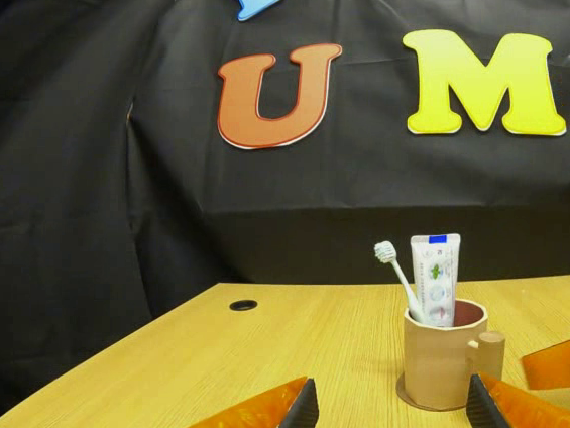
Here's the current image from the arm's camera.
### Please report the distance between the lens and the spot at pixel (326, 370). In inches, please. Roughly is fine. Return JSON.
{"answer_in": 12}

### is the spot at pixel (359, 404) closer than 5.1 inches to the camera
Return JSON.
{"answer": false}

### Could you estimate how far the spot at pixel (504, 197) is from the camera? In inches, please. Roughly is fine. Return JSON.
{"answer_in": 20}

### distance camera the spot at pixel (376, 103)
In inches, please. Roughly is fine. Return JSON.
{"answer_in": 24}

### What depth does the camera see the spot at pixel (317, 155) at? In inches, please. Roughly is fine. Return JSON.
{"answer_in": 25}

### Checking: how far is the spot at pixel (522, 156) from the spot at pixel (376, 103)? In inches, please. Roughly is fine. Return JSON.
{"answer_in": 13}

